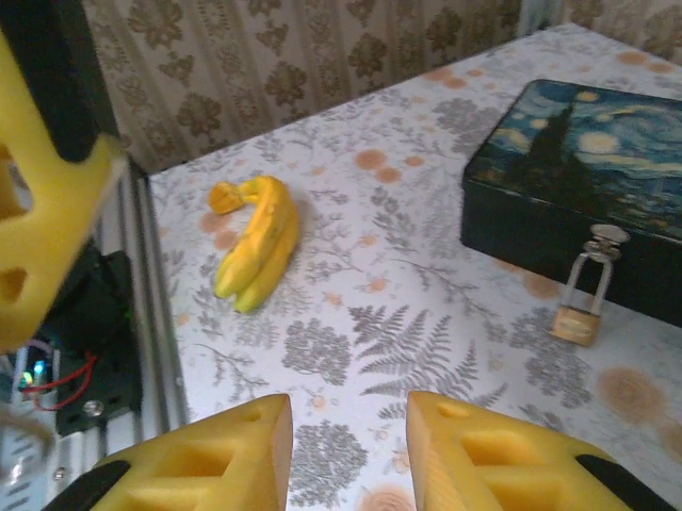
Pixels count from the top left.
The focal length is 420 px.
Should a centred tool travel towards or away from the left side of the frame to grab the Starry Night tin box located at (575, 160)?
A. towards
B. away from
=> B
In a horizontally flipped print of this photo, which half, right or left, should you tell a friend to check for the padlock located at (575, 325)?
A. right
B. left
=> B
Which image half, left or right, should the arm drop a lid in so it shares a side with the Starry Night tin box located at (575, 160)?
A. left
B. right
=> B
